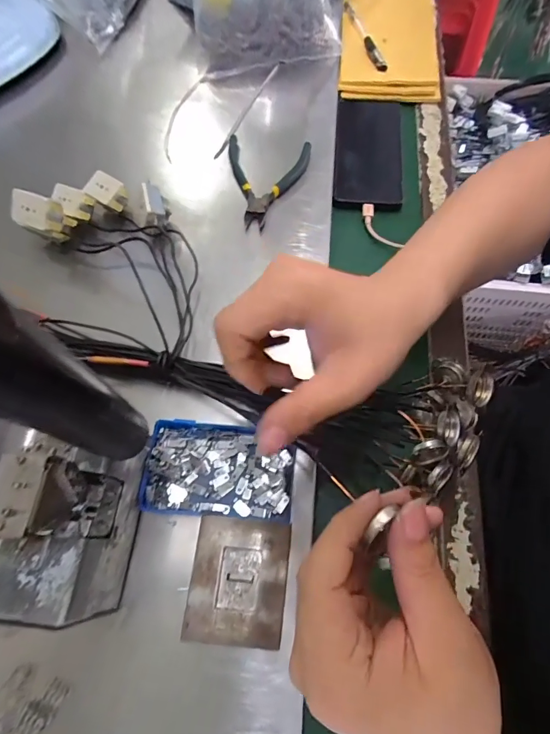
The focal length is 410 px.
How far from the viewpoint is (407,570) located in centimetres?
15.4

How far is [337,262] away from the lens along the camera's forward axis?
43.6 centimetres

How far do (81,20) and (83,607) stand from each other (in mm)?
665

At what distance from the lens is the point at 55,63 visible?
57.8 cm

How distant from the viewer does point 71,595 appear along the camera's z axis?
0.226 m

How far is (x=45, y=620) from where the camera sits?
219 millimetres

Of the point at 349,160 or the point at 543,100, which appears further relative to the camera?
the point at 543,100

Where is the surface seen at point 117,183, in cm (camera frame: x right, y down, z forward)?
(-14.9, -17.3, 41.6)

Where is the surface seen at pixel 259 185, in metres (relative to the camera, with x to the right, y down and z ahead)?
(-0.024, -0.329, 0.775)

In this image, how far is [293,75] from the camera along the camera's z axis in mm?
540

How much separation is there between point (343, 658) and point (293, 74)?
2.032ft

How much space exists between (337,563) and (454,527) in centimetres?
21.1

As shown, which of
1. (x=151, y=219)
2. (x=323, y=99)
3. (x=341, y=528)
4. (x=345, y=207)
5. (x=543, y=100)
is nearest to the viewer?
(x=341, y=528)

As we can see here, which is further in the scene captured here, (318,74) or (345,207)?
(318,74)

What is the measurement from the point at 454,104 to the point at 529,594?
135.5 cm

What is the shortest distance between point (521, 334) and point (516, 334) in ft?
0.040

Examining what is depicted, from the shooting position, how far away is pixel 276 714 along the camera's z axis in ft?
0.830

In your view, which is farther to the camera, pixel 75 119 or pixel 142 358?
pixel 75 119

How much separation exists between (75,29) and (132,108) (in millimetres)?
99

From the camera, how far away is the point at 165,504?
310 mm

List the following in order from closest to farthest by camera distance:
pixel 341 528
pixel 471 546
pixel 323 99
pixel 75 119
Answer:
pixel 341 528, pixel 471 546, pixel 323 99, pixel 75 119

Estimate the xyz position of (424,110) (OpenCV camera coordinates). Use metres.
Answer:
(0.192, -0.318, 0.520)

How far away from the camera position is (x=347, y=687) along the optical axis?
0.140 meters
